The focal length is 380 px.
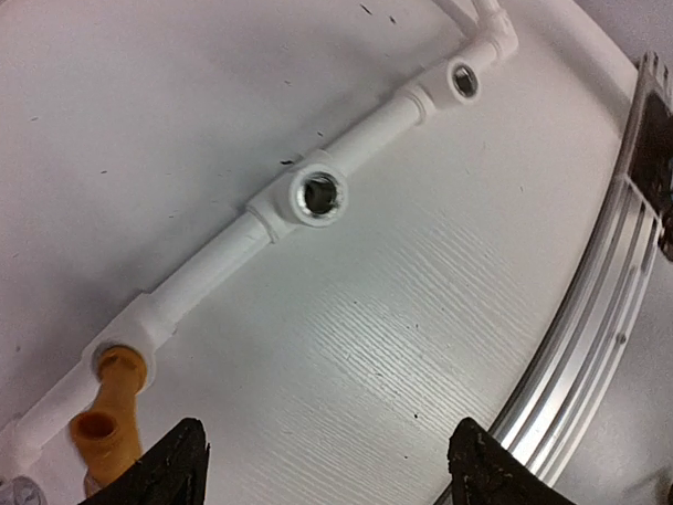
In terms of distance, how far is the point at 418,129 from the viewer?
30.1cm

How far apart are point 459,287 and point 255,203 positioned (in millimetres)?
167

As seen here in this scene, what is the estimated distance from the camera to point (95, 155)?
0.24m

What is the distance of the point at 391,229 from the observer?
0.925ft

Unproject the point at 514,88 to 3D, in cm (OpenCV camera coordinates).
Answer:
(18.5, -16.8, 33.5)

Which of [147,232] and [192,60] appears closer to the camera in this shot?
[147,232]

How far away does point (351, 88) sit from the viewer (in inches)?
11.64

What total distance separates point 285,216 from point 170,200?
9.3cm

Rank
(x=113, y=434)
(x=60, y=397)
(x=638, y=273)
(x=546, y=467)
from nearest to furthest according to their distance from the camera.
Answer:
(x=113, y=434) < (x=60, y=397) < (x=546, y=467) < (x=638, y=273)

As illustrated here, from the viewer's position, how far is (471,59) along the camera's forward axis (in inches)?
11.72

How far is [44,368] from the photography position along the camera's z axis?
0.21 meters

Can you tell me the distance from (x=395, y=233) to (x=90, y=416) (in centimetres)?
23.2

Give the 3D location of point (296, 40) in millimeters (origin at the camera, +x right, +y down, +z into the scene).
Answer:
(-35, -186, 293)

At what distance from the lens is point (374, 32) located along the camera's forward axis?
31.1 cm

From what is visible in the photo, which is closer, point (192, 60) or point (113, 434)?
point (113, 434)

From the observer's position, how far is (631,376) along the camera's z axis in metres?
0.31

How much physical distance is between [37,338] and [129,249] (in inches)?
4.14

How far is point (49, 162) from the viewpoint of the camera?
0.23 m

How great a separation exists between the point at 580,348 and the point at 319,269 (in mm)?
251

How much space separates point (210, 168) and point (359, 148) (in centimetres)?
11.0

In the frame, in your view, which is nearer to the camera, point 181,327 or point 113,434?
point 113,434

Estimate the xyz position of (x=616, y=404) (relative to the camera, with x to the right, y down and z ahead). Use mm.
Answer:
(292, 160, 296)

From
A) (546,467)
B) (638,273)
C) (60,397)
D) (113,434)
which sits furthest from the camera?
(638,273)
